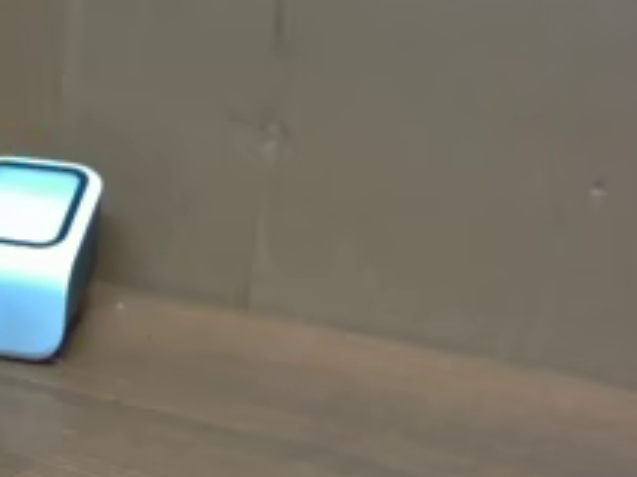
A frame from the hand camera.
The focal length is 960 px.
From the camera's viewpoint, the closer of point (597, 134) and point (119, 407) is point (119, 407).
The camera is separated from point (333, 401) by 0.550 m.
In the comparison between point (327, 84) and point (69, 392), the closer to the camera is point (69, 392).
